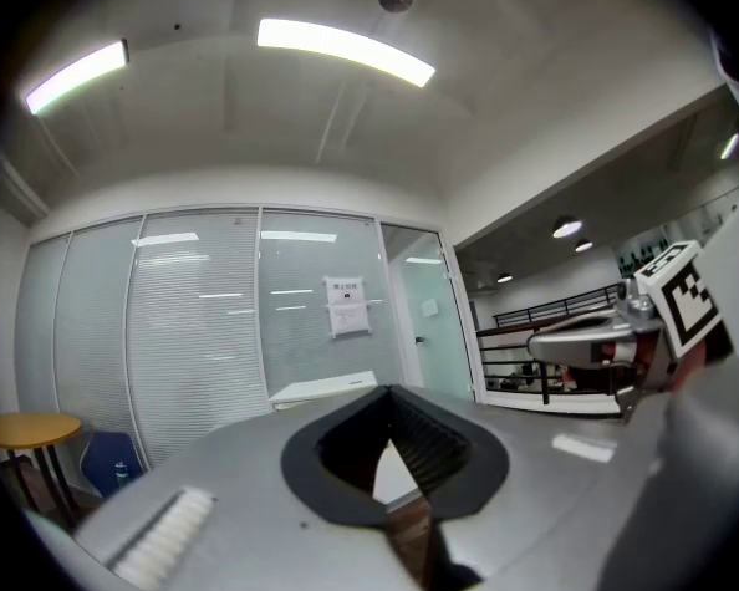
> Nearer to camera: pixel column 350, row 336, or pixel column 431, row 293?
Pixel column 350, row 336
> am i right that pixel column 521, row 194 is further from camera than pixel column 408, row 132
No
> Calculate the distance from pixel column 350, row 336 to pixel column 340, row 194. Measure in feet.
4.5 feet
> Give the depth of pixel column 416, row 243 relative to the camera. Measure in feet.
7.4 feet
